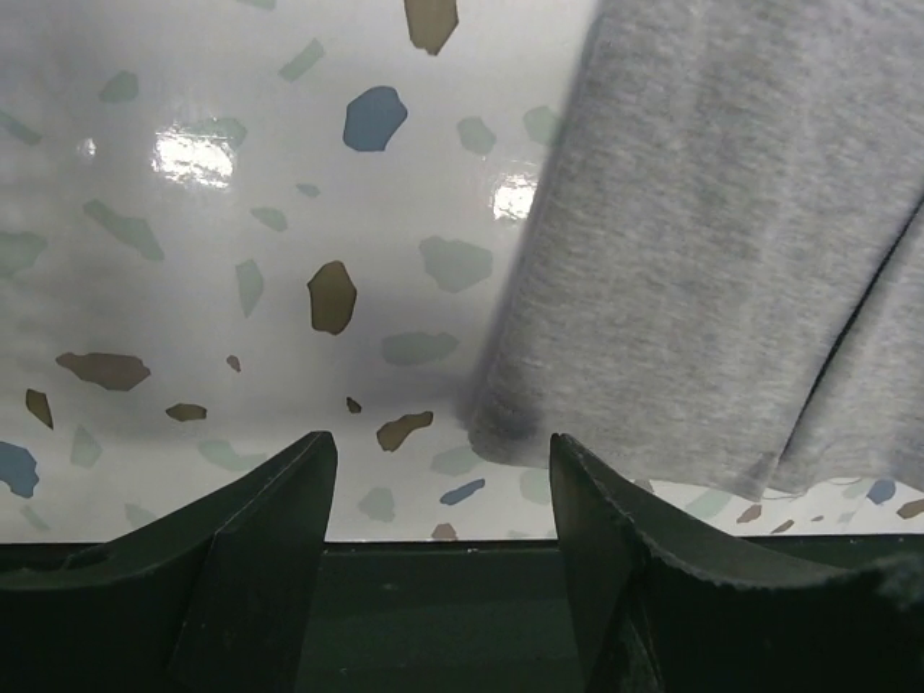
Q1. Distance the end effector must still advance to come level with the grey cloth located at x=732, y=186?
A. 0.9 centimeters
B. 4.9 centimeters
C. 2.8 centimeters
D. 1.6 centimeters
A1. B. 4.9 centimeters

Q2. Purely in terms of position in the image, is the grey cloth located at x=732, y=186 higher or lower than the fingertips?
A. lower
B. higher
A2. B. higher

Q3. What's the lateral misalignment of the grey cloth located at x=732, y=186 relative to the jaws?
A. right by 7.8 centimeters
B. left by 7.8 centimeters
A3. A. right by 7.8 centimeters

